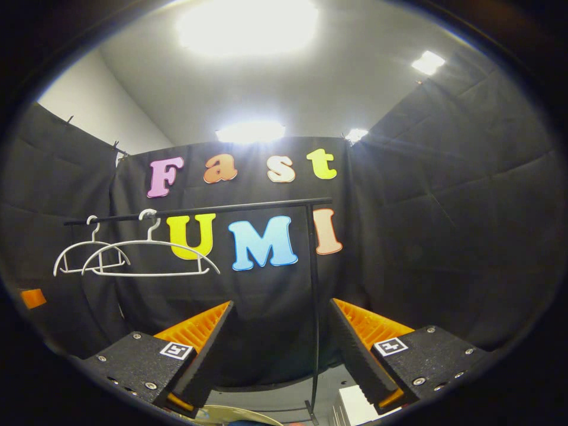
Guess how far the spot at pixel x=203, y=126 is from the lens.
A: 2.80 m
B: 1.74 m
A: 2.80 m
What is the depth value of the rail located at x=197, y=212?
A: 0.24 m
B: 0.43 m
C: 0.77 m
B: 0.43 m
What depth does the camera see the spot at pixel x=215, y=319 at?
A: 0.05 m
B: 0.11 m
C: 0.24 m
B: 0.11 m
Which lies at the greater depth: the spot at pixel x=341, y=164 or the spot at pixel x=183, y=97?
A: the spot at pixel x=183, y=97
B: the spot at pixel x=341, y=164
A: the spot at pixel x=183, y=97
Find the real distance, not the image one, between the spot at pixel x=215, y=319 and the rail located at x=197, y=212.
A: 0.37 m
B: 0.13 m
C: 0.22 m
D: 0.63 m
A: 0.37 m
